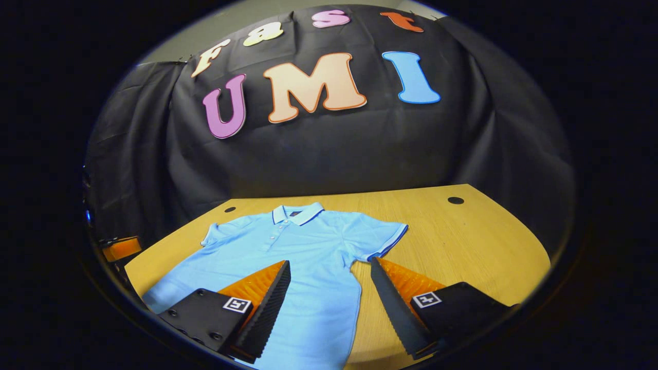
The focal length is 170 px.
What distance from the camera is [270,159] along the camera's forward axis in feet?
2.025

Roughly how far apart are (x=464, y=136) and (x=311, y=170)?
654mm

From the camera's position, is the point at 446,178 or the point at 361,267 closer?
the point at 361,267

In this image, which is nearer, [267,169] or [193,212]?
[267,169]

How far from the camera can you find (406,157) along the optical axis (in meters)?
0.540

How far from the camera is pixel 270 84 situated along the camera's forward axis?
49.7 cm

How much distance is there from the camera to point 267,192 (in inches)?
26.98

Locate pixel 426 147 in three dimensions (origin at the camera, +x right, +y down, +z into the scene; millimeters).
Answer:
(359, -177, 512)

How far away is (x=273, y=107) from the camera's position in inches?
20.90

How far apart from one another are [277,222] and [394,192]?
0.416m

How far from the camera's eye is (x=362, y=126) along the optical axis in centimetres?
52.4

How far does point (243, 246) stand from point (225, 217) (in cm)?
29.2

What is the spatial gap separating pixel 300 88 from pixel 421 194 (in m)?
0.618

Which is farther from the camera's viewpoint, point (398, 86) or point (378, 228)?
point (398, 86)

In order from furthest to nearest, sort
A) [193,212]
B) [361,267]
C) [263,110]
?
1. [193,212]
2. [263,110]
3. [361,267]

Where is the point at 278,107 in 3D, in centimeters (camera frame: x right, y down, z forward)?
(-19.2, -35.2, 53.1)

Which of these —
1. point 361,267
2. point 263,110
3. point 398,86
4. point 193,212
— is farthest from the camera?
point 193,212

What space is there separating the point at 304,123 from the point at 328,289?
0.563 metres

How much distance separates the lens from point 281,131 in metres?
0.566

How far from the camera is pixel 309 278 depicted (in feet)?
0.787

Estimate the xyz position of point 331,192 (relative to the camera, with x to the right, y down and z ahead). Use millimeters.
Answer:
(11, 15, 643)

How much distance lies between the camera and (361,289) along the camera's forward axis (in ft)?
0.681

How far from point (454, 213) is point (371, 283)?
32.7 cm
